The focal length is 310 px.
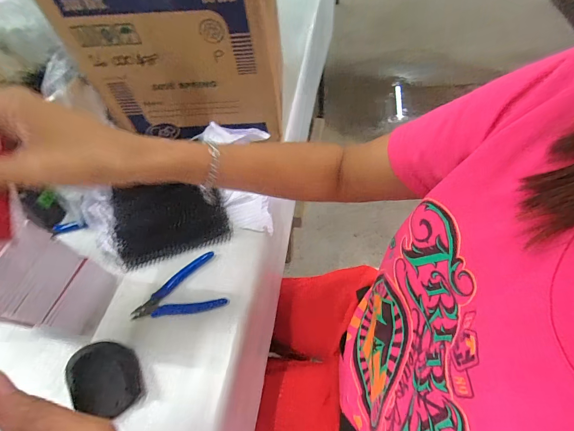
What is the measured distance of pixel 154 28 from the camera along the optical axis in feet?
1.317

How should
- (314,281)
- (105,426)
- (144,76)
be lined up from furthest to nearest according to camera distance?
(314,281)
(144,76)
(105,426)

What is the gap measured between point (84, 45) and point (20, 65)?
31.6cm

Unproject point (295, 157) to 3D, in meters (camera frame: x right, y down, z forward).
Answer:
(0.011, -0.064, 0.331)

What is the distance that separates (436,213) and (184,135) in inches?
18.07

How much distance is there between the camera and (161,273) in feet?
1.513

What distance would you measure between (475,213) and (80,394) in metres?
0.439

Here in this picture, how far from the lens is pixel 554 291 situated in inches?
6.18

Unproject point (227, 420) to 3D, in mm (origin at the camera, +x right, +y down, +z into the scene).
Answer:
(-76, 269, 440)

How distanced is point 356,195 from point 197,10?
0.308 meters

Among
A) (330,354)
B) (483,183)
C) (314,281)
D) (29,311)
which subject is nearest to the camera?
(483,183)

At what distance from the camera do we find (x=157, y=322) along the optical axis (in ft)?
1.439

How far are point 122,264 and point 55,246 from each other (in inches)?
4.06

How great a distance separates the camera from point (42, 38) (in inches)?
21.89

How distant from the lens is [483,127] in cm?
22.2

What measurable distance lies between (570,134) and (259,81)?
40.9cm

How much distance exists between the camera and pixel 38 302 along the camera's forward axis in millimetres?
363

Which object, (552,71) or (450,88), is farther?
(450,88)

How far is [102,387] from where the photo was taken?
1.225 feet

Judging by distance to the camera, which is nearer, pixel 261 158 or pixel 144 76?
pixel 261 158

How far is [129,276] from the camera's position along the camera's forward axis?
18.19 inches

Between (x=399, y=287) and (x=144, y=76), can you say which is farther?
(x=144, y=76)

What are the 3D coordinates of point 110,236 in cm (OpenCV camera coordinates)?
(-25.0, 2.8, 46.8)
